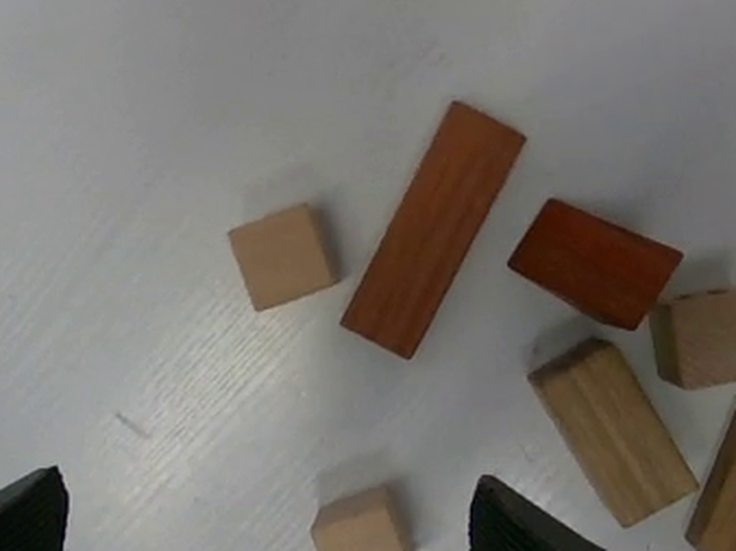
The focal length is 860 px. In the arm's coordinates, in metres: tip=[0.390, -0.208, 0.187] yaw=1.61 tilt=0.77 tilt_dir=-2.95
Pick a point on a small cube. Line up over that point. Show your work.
Small cube: at (364, 545)
Where the gripper would land: (348, 377)
Gap right in the picture ≈ 0.010 m
Gap up in the picture ≈ -0.056 m
Picture right, in the arm's axes = (cos(yaw), sin(yaw)) = (cos(1.61), sin(1.61)) = (-0.039, 0.999)
Picture up, in the arm's axes = (-sin(yaw), cos(yaw)) = (-0.999, -0.039)
Move = gap right × picture right + gap up × picture up = 0.010 × (-0.039, 0.999) + (-0.056) × (-0.999, -0.039) = (0.056, 0.012) m
Goal = tip + move = (0.390, -0.208) + (0.056, 0.012) = (0.446, -0.196) m
Length of the move = √(0.056² + 0.012²) = 0.057 m
Lined up already (within 0.02 m)? 0.057 ≥ 0.02, so no
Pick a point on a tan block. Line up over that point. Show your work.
Tan block: at (591, 393)
Where the gripper would land: (348, 377)
Gap right in the picture ≈ 0.084 m
Gap up in the picture ≈ 0.001 m
Picture right, in the arm's axes = (cos(yaw), sin(yaw)) = (cos(1.61), sin(1.61)) = (-0.039, 0.999)
Picture up, in the arm's axes = (-sin(yaw), cos(yaw)) = (-0.999, -0.039)
Move = gap right × picture right + gap up × picture up = 0.084 × (-0.039, 0.999) + 0.001 × (-0.999, -0.039) = (-0.004, 0.084) m
Goal = tip + move = (0.390, -0.208) + (-0.004, 0.084) = (0.386, -0.124) m
Length of the move = √((-0.004)² + 0.084²) = 0.084 m
Lined up already (within 0.02 m)? 0.084 ≥ 0.02, so no
